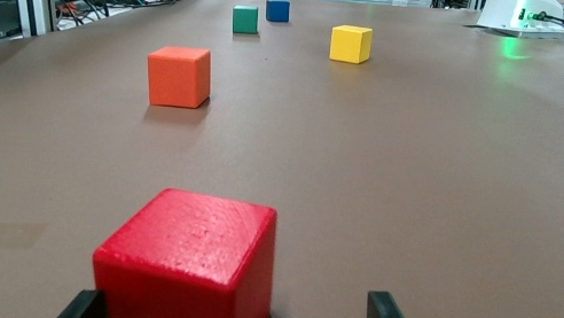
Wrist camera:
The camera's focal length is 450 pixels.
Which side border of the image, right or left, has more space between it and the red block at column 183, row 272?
Right
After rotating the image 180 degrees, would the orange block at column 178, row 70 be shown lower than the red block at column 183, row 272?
Yes
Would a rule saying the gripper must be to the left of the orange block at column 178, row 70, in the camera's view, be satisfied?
No
